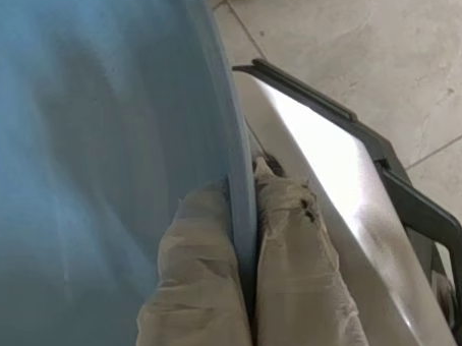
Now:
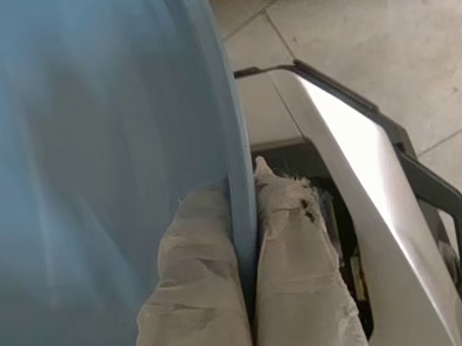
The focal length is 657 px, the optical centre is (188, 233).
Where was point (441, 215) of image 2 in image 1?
[433, 243]
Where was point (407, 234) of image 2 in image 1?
[390, 264]
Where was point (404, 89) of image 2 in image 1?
[390, 90]
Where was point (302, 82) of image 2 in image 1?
[263, 87]
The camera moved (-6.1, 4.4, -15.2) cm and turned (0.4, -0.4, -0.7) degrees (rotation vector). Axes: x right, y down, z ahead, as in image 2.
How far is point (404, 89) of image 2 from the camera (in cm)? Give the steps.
Same point in image 1: (390, 90)
Lens distortion: small
Without the rotation = (390, 90) rotated by (-0.4, 0.4, 0.7) degrees = (396, 97)
Shift in x = 396 - 404 = -8 px, too small to triangulate
Estimated depth ≈ 101.0 cm
